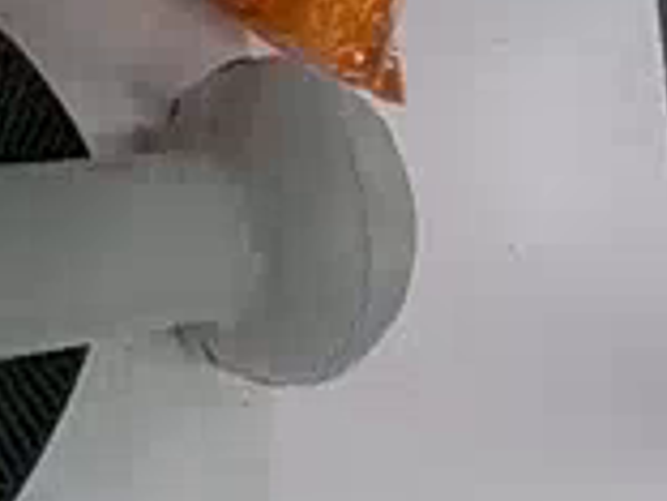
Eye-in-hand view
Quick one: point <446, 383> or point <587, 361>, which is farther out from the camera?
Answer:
Point <587, 361>
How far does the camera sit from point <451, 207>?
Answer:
Approx. 12.8 inches
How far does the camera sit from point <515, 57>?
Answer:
Approx. 15.2 inches
